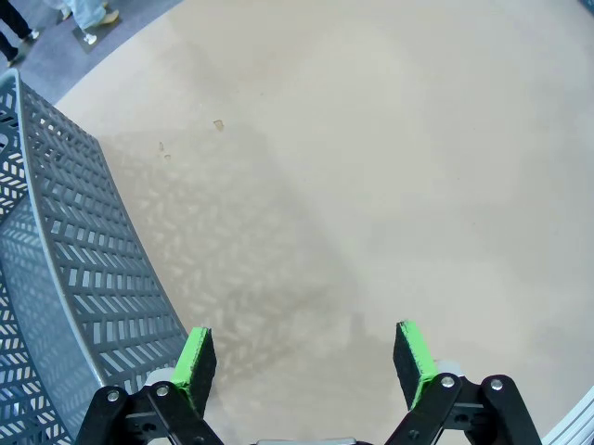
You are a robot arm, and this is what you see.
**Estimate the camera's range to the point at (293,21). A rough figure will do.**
about 11 inches

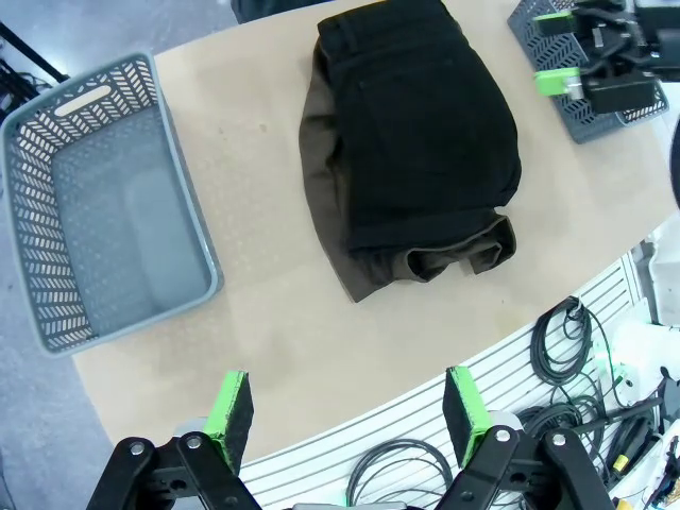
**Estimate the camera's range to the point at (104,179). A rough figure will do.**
about 18 inches

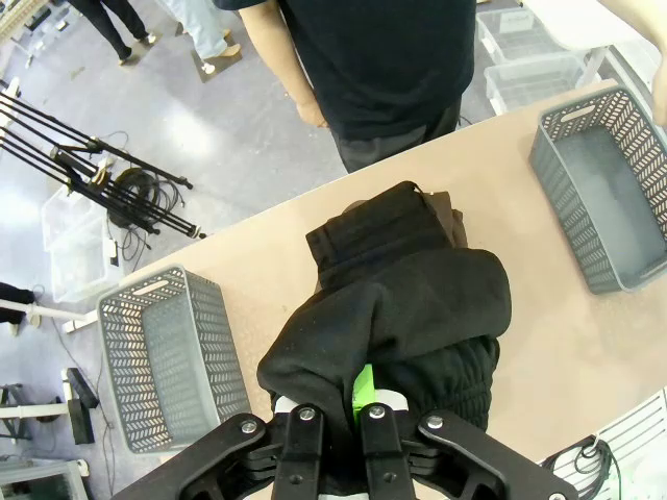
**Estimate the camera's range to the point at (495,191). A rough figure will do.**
about 24 inches

